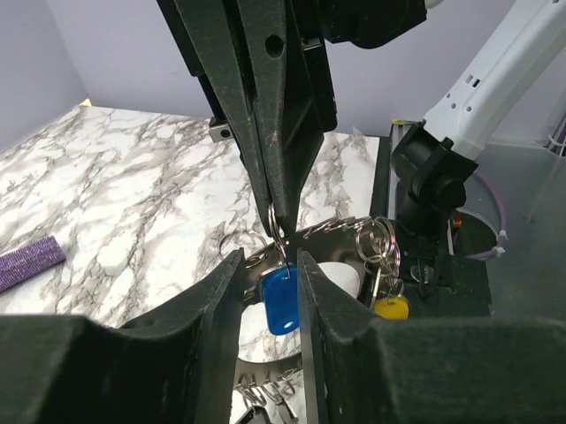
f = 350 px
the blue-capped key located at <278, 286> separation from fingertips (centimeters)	1.9
